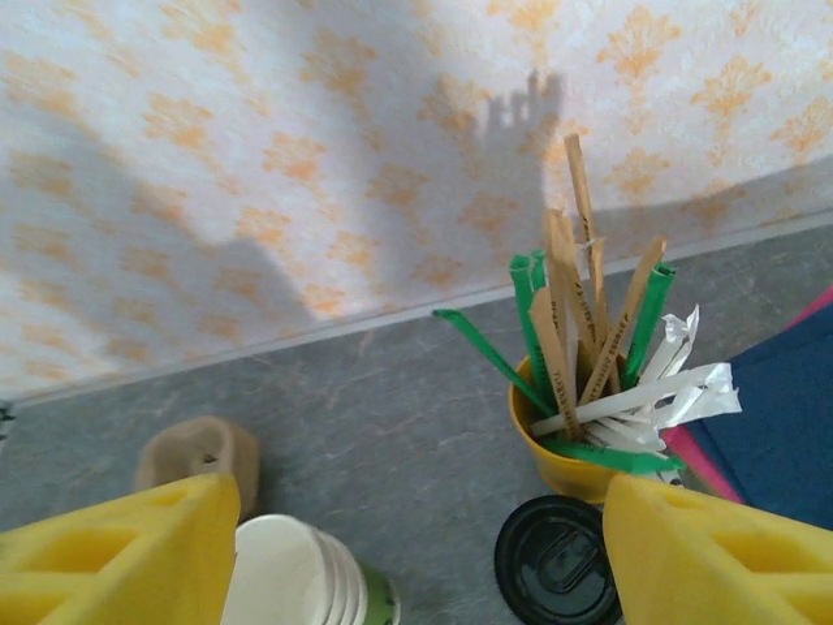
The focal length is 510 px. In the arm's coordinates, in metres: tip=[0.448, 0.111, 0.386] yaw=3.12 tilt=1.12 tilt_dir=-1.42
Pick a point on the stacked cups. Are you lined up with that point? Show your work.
Stacked cups: pixel (297, 573)
Where the gripper would land if it went straight down: below the image
Offset right in the image ≈ -0.154 m
Offset up in the image ≈ 0.025 m
Image right, in the arm's axes = (cos(yaw), sin(yaw)) = (cos(3.12), sin(3.12)) = (-1.000, 0.022)
Image up, in the arm's axes = (-sin(yaw), cos(yaw)) = (-0.022, -1.000)
Move = offset right * image right + offset up * image up = -0.154 * (-1.000, 0.022) + 0.025 * (-0.022, -1.000) = (0.153, -0.028) m
Goal = tip + move = (0.448, 0.111) + (0.153, -0.028) = (0.601, 0.083) m
Length of the move = sqrt(0.153^2 + (-0.028)^2) = 0.156 m
Lined up (within 0.02 m)? 0.156 >= 0.02, so no
